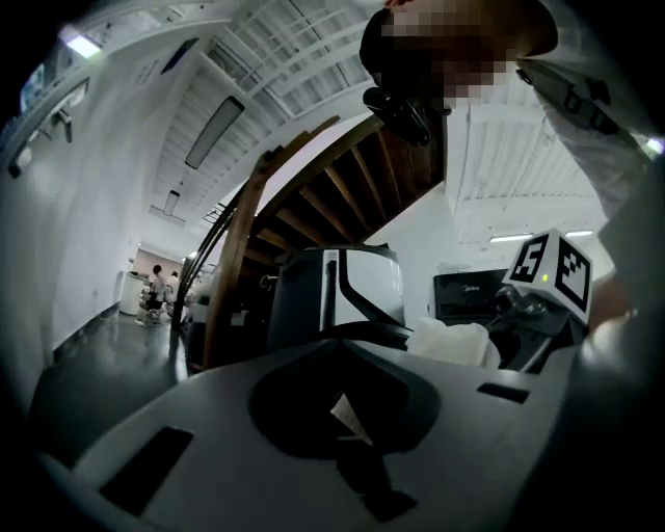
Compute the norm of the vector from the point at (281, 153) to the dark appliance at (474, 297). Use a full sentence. The 3D distance between the point at (281, 153) and the dark appliance at (474, 297) comes to 1.82 m.
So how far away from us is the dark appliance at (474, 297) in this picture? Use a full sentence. From where the picture was taken, the dark appliance at (474, 297) is about 0.34 m away.
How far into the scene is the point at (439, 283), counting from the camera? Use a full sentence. The camera is separated from the point at (439, 283) by 0.42 m.
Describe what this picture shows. A fisheye view of an indoor space with a wooden staircase, a person with a blurred face leaning in at the upper right, a black-and-white marker cube, some dark appliances, and people in the distance on the left.
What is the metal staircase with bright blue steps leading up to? The staircase isn't metal with blue steps; it looks like brown wood, and where it leads isn't clear.
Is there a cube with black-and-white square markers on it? Yes, on the right side.
